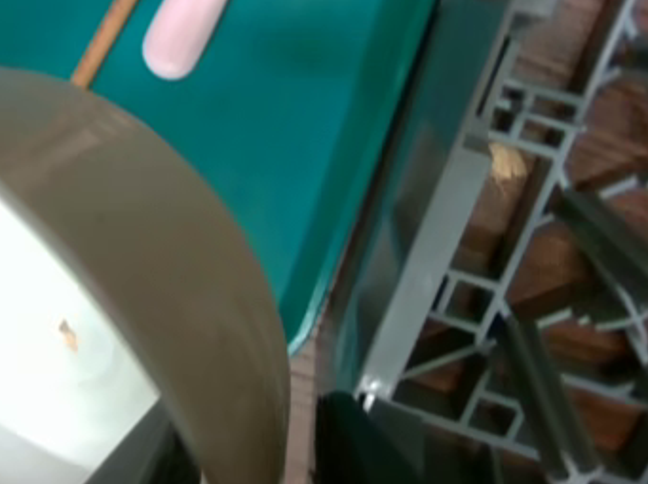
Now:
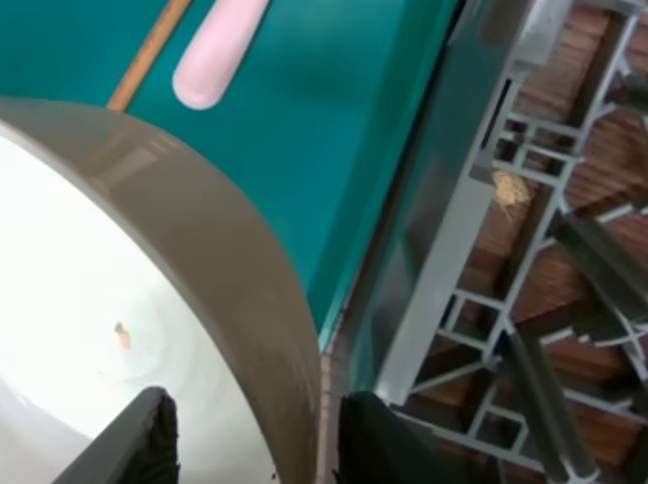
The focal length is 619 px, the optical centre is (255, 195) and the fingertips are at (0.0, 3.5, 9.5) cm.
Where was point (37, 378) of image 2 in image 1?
out of view
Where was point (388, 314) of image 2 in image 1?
[374, 299]
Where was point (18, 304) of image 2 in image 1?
out of view
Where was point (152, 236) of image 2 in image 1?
[68, 238]
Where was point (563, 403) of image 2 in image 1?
[561, 390]
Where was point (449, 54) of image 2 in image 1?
[441, 16]
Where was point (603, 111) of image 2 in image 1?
[607, 76]
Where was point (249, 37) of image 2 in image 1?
out of view
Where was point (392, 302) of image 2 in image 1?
[378, 286]
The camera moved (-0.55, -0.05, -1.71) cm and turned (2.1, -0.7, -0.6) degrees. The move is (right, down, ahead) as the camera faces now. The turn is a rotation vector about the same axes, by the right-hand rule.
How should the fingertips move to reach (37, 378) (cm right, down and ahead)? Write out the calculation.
Same point in image 1: out of view, so can't triangulate
Depth by eye: about 14.7 cm
Right of the camera = (x - centre x) * depth / focal length = (37 - 255) * 14.7 / 619 = -5.2 cm
Down from the camera = (y - centre y) * depth / focal length = (378 - 195) * 14.7 / 619 = 4.3 cm
Offset = (right, down, depth) - fingertips = (-5.2, 4.3, 14.7) - (0.0, 3.5, 9.5) = (-5.2, 0.8, 5.2) cm
If I closed now, would that point be between the fingertips? no
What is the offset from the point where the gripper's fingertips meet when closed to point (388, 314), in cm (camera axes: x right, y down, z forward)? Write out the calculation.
Same point in image 1: (374, 299)
Lens distortion: small
With the camera's turn undone = (374, 299) rotated by (-2.1, 0.7, 0.6) degrees = (381, 324)
Disparity in y = 324 - 314 = 10 px
Pixels from centre = 324 - 195 = 129 px
Depth = (focal length * move down - pixels from centre * move ahead) / disparity = (619 * (-0.05) - 129 * (-1.71)) / 10 = (-30.95 - (-220.59)) / 10 = 189.64 / 10 = 19.0 cm
Right of the camera = (x - centre x) * depth / focal length = (388 - 255) * 19.0 / 619 = 4.1 cm
Down from the camera = (y - centre y) * depth / focal length = (314 - 195) * 19.0 / 619 = 3.7 cm
Offset = (right, down, depth) - fingertips = (4.1, 3.7, 19.0) - (0.0, 3.5, 9.5) = (4.1, 0.2, 9.5) cm
If I closed now, would that point be between the fingertips? no
